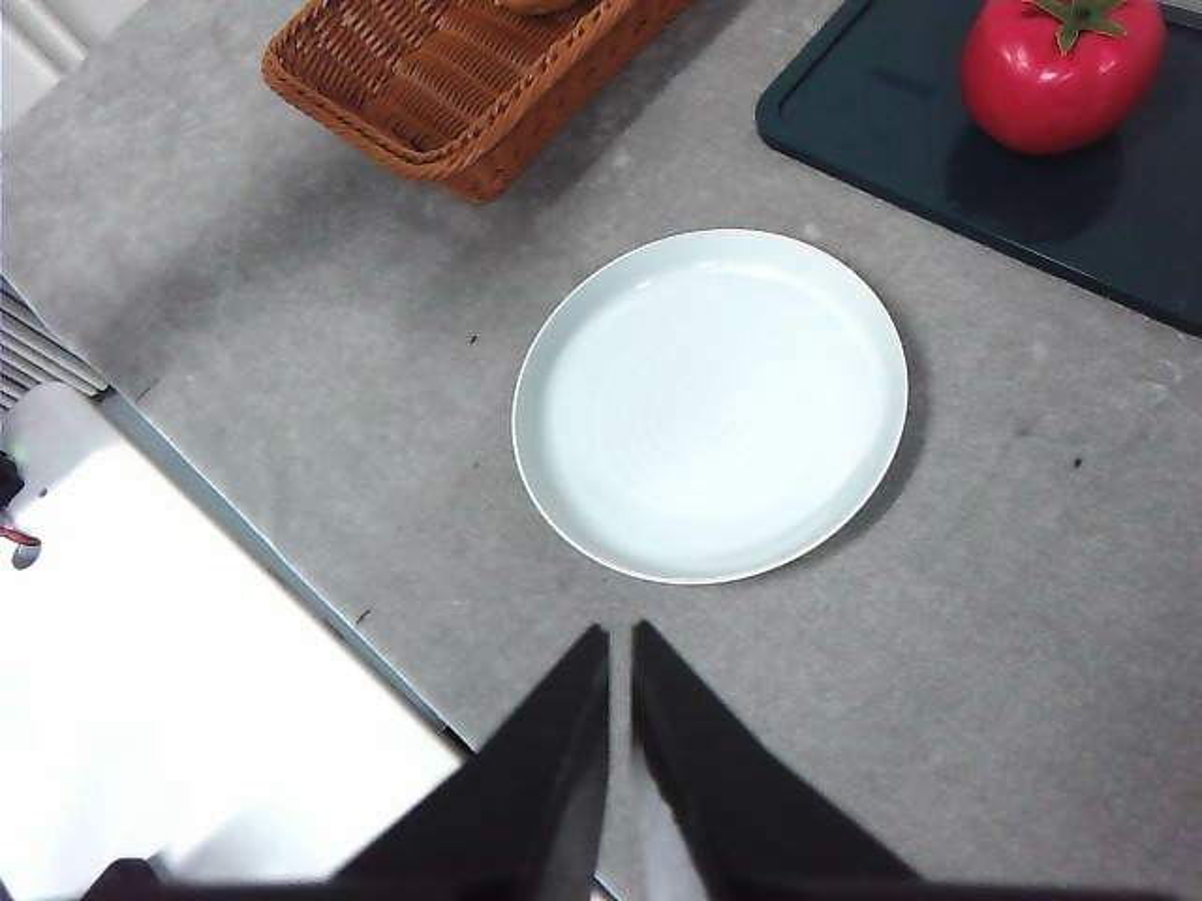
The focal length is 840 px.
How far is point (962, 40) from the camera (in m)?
0.46
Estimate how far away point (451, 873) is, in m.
0.07
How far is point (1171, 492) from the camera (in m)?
0.34
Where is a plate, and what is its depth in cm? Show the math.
Location: (712, 402)
Edge pixels: (530, 496), (888, 317)
Span in the image = sqrt((888 - 530)^2 + (496 - 317)^2) = 400 px
Real span: about 18.5 cm
Distance = focal length * real span / span in the image = 840 * 18.5 / 400 = 38.9 cm
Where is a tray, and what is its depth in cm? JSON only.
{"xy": [902, 132], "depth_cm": 44.3}
